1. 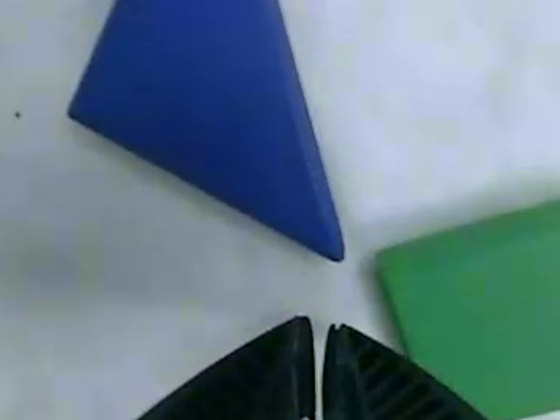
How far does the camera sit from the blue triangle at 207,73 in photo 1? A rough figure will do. 105 millimetres
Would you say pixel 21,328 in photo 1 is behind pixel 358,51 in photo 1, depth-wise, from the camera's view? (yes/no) yes
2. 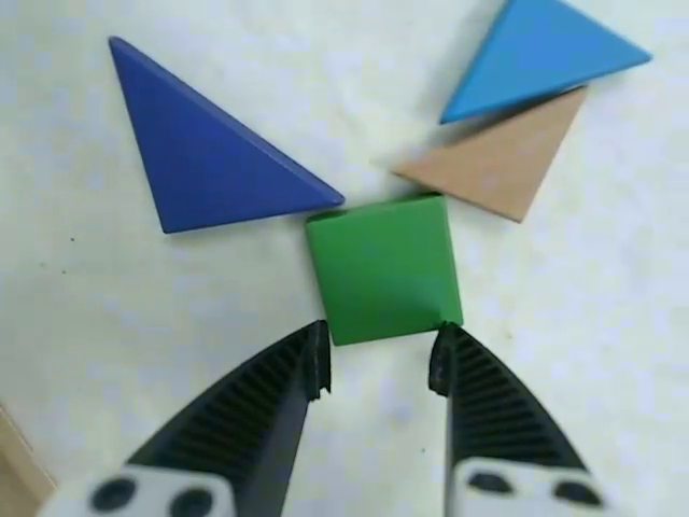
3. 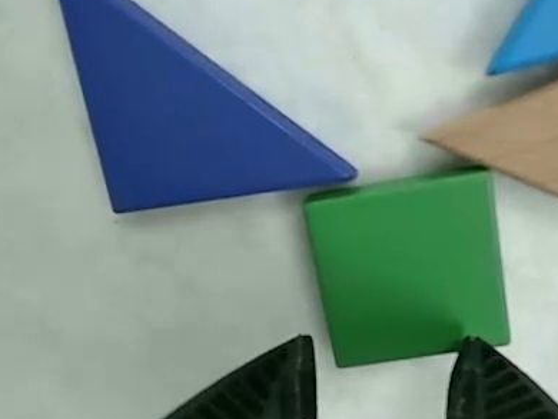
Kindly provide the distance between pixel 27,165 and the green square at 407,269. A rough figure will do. 79 millimetres
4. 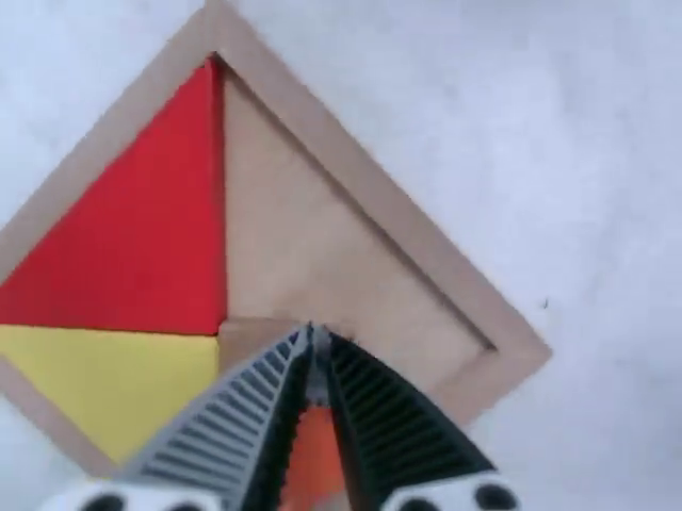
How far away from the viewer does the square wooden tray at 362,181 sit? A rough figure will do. 113 millimetres
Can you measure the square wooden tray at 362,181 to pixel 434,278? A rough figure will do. 29 millimetres
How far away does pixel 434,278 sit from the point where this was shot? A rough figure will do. 117 millimetres
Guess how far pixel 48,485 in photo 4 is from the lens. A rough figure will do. 146 millimetres
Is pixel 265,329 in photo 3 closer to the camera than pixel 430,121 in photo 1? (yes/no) no
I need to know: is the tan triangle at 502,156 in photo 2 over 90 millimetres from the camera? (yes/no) yes
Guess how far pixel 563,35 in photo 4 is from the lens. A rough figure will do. 111 millimetres
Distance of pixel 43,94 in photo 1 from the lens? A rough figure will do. 118 millimetres
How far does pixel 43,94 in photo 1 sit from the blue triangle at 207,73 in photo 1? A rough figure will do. 30 millimetres
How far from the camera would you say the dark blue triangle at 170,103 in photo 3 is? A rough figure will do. 121 millimetres
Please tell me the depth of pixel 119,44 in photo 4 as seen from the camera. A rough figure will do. 120 millimetres
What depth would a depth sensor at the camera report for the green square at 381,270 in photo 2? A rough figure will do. 123 millimetres
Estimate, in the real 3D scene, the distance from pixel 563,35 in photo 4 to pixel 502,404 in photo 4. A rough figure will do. 92 millimetres
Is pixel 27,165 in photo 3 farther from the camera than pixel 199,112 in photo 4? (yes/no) yes
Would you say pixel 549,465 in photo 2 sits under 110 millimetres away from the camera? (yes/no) yes
